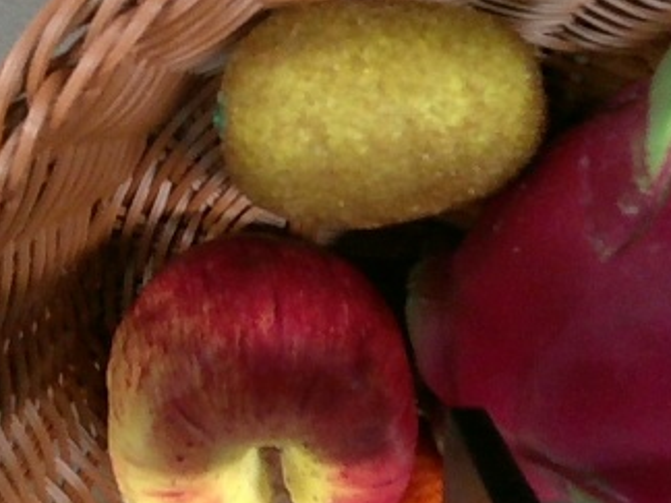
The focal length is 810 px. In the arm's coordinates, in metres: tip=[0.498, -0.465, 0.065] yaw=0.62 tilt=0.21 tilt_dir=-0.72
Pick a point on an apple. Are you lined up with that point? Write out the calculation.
Apple: at (259, 377)
Where the gripper would land: (208, 452)
Error right in the picture ≈ 0.010 m
Error up in the picture ≈ 0.020 m
Picture right, in the arm's axes = (cos(yaw), sin(yaw)) = (cos(0.62), sin(0.62)) = (0.814, 0.581)
Picture up, in the arm's axes = (-sin(yaw), cos(yaw)) = (-0.581, 0.814)
Move = error right · picture right + error up · picture up = 0.010 · (0.814, 0.581) + 0.020 · (-0.581, 0.814) = (-0.003, 0.022) m
Goal = tip + move = (0.498, -0.465) + (-0.003, 0.022) = (0.495, -0.443) m
Distance to move = √((-0.003)² + 0.022²) = 0.022 m
Lined up (within 0.02 m)? 0.022 ≥ 0.02, so no
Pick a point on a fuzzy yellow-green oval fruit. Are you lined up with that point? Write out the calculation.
Fuzzy yellow-green oval fruit: at (369, 110)
Where the gripper would land: (208, 452)
Error right in the picture ≈ 0.031 m
Error up in the picture ≈ 0.071 m
Picture right, in the arm's axes = (cos(yaw), sin(yaw)) = (cos(0.62), sin(0.62)) = (0.814, 0.581)
Picture up, in the arm's axes = (-sin(yaw), cos(yaw)) = (-0.581, 0.814)
Move = error right · picture right + error up · picture up = 0.031 · (0.814, 0.581) + 0.071 · (-0.581, 0.814) = (-0.016, 0.076) m
Goal = tip + move = (0.498, -0.465) + (-0.016, 0.076) = (0.482, -0.389) m
Distance to move = √((-0.016)² + 0.076²) = 0.078 m
Lined up (within 0.02 m)? 0.078 ≥ 0.02, so no
